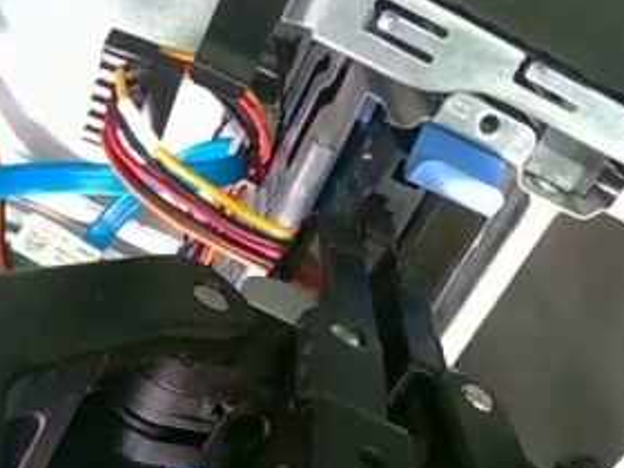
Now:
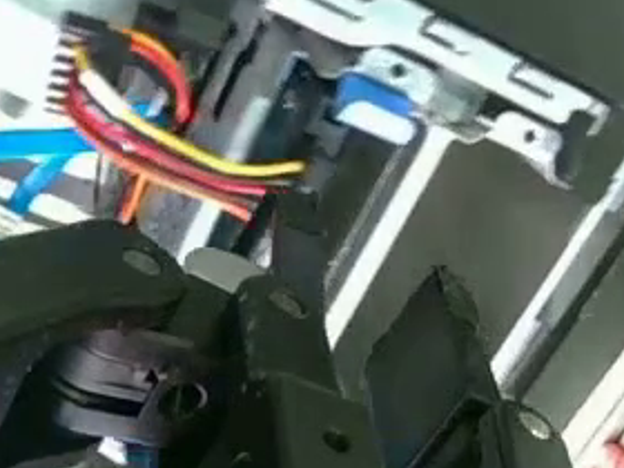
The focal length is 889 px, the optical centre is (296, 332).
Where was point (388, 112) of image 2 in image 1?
[471, 174]
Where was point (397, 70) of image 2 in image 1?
[488, 123]
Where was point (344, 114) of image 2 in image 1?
[417, 173]
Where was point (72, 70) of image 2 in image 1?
[111, 97]
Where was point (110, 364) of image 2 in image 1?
moved
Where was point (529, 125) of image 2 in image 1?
out of view
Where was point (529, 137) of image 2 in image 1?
out of view
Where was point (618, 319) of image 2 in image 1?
out of view
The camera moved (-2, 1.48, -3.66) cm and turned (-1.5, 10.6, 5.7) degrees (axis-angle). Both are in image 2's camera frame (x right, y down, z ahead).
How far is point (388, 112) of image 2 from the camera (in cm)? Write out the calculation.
Match in image 1: (471, 174)
Lens distortion: small
With the camera's turn undone = (471, 174) rotated by (1.5, -10.6, -5.7) degrees = (288, 144)
Disparity in x = 288 - 388 = -100 px
Pixels from centre = 288 - 296 = -8 px
Depth = (focal length × move right - pixels from centre × move ahead) / disparity = (889 × (-2) - (-8) × (-3.66)) / (-100) = (-1778 - 29.28) / (-100) = -1807.28 / (-100) = 18.1 cm
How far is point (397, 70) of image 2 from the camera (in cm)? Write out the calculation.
Match in image 1: (488, 123)
Lens distortion: small
With the camera's turn undone = (488, 123) rotated by (1.5, -10.6, -5.7) degrees = (299, 93)
Disparity in x = 299 - 397 = -98 px
Pixels from centre = 299 - 296 = 3 px
Depth = (focal length × move right - pixels from centre × move ahead) / disparity = (889 × (-2) - 3 × (-3.66)) / (-98) = (-1778 - (-10.98)) / (-98) = -1767.02 / (-98) = 18.0 cm
